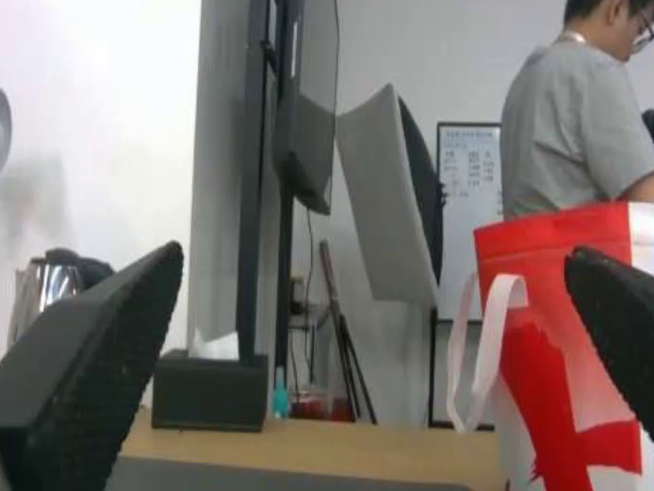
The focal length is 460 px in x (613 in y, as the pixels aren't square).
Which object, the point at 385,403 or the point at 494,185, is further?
the point at 385,403

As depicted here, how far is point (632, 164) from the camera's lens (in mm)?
975

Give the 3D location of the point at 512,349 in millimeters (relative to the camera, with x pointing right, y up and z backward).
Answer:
(172, -72, -416)

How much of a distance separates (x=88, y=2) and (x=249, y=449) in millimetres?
766

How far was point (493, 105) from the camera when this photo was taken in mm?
3019

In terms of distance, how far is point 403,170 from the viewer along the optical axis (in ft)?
5.660

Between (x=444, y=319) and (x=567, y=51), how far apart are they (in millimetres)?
1681

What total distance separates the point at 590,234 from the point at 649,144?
82.0 cm

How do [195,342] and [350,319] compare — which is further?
[350,319]

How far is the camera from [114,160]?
96.0cm

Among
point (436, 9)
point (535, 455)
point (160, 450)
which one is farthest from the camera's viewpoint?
point (436, 9)

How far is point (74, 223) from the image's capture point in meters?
0.963

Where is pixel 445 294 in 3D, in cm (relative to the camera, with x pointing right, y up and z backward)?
(70.6, -22.0, -267.5)

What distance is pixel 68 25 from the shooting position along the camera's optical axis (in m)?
0.970

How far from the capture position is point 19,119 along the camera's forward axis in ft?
3.200

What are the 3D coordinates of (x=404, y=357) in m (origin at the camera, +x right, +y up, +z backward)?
(0.588, -0.629, -3.369)

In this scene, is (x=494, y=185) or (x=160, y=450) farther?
(x=494, y=185)

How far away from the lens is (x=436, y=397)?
276.8 cm

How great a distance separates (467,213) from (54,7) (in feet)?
7.177

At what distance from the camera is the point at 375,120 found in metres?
1.798

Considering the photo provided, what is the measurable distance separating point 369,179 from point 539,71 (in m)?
0.868

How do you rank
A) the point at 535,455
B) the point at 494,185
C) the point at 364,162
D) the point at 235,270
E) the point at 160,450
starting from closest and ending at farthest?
the point at 535,455 < the point at 160,450 < the point at 235,270 < the point at 364,162 < the point at 494,185

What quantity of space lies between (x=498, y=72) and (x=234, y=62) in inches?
93.56
